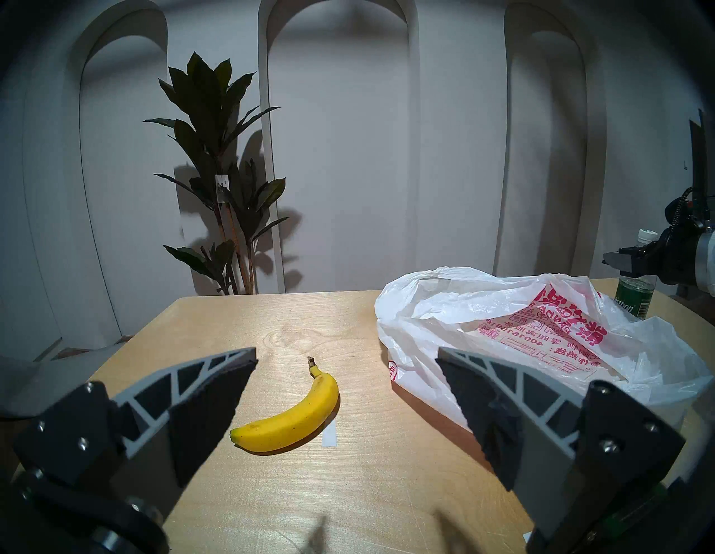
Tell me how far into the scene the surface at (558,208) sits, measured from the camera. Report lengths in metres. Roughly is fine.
1.74 metres.
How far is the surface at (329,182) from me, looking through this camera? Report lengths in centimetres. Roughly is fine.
159 centimetres.
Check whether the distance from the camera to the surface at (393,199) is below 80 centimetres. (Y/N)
N.
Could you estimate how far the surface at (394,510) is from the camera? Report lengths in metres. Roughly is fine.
0.19 metres.
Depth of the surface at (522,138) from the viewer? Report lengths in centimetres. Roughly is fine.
158 centimetres.
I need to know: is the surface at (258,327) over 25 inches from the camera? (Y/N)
N.
